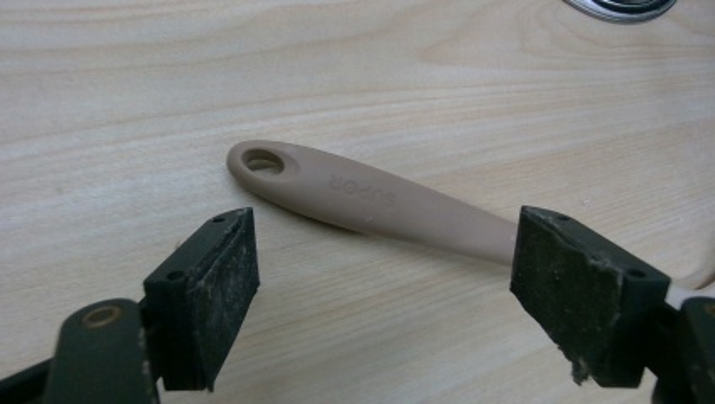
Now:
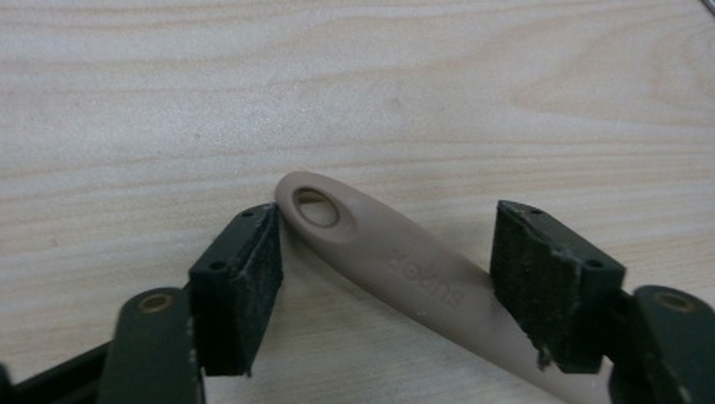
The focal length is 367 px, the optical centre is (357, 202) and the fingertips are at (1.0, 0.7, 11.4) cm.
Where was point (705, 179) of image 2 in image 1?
[573, 106]
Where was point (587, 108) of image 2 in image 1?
[476, 61]
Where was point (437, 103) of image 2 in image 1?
[362, 64]
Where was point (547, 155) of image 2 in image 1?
[452, 96]
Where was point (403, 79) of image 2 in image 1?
[334, 48]
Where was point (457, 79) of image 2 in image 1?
[375, 46]
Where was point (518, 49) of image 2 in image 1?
[416, 22]
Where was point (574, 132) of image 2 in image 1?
[469, 78]
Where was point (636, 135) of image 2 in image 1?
[516, 78]
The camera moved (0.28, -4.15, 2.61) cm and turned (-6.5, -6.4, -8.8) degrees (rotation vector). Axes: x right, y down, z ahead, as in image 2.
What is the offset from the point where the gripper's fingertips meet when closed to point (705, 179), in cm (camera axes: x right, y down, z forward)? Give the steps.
In image 1: (573, 106)
Lens distortion: small
Corrected for the turn = (573, 106) rotated by (6.5, 6.4, 8.8) degrees = (658, 92)
Disparity in y = 92 − 179 = -87 px
Pixels from centre = 92 − 202 = -110 px
Depth = (focal length × move down − pixels from centre × move ahead) / disparity = (367 × (-4.15) − (-110) × 2.61) / (-87) = (-1523.05 − (-287.1)) / (-87) = -1235.95 / (-87) = 14.2 cm
Right of the camera = (x − centre x) × depth / focal length = (705 − 357) × 14.2 / 367 = 13.5 cm
Down from the camera = (y − centre y) × depth / focal length = (179 − 202) × 14.2 / 367 = -0.9 cm
Offset = (right, down, depth) − fingertips = (13.5, -0.9, 14.2) − (1.0, 0.7, 11.4) = (12.5, -1.6, 2.8) cm
Would closing now pinch that exact spot? no
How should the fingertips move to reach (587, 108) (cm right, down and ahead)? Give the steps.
In image 1: (476, 61)
Lens distortion: small
Corrected for the turn = (476, 61) rotated by (6.5, 6.4, 8.8) degrees = (557, 28)
Disparity in y = 28 − 108 = -80 px
Pixels from centre = 28 − 202 = -174 px
Depth = (focal length × move down − pixels from centre × move ahead) / disparity = (367 × (-4.15) − (-174) × 2.61) / (-80) = (-1523.05 − (-454.14)) / (-80) = -1068.91 / (-80) = 13.4 cm
Right of the camera = (x − centre x) × depth / focal length = (587 − 357) × 13.4 / 367 = 8.4 cm
Down from the camera = (y − centre y) × depth / focal length = (108 − 202) × 13.4 / 367 = -3.4 cm
Offset = (right, down, depth) − fingertips = (8.4, -3.4, 13.4) − (1.0, 0.7, 11.4) = (7.4, -4.1, 2.0) cm
Would closing now pinch that exact spot? no
